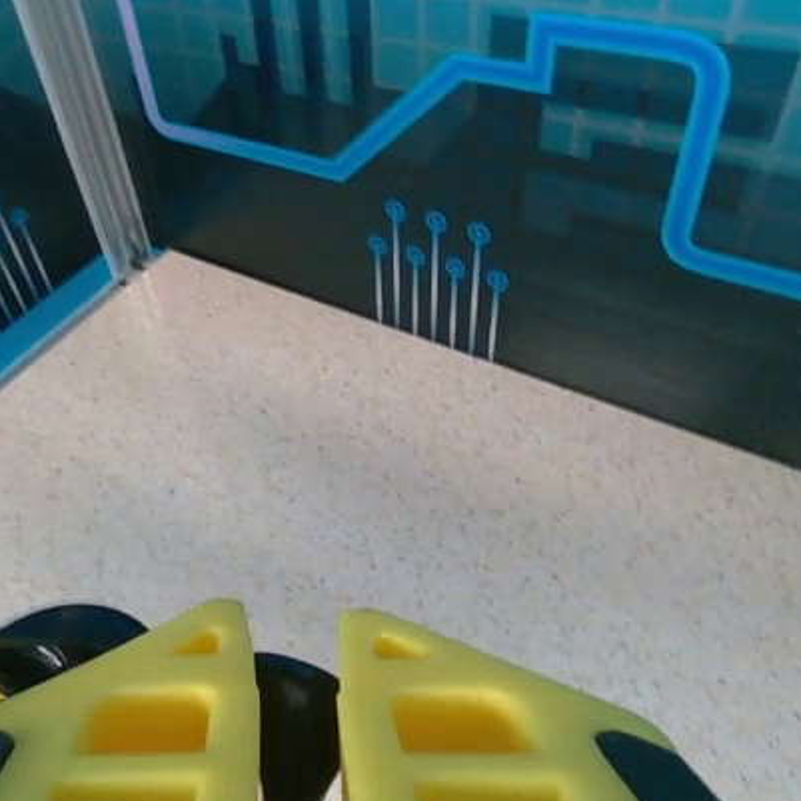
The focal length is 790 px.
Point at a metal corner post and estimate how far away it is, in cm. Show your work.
Position in the image: (48, 38)
Opposite edges: (40, 75), (95, 57)
Apparent size = √((95 - 40)² + (75 - 57)²) = 58 px
Real size ≈ 5.4 cm
Depth = focal length · real size / apparent size = 790 · 5.4 / 58 = 73.6 cm
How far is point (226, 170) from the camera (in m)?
0.734
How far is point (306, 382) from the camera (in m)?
0.687
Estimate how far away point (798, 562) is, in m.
0.510
